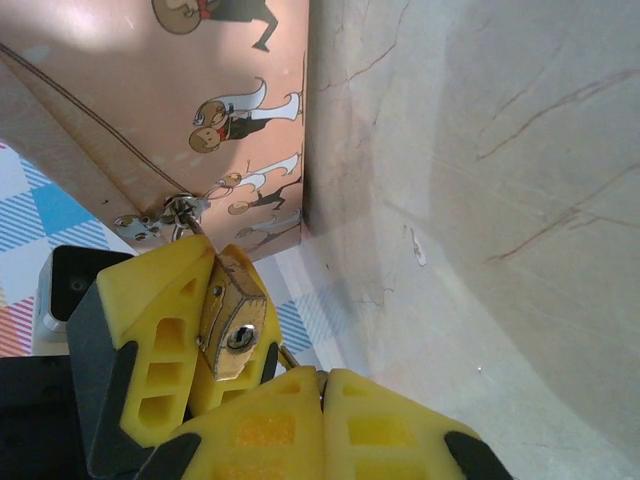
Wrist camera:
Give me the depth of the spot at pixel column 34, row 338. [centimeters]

18 centimeters

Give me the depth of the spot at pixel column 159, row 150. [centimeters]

13 centimeters

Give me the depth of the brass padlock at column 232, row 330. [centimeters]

11 centimeters

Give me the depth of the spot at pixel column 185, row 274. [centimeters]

12 centimeters

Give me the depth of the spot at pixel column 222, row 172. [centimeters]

15 centimeters

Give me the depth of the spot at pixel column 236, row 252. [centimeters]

13 centimeters

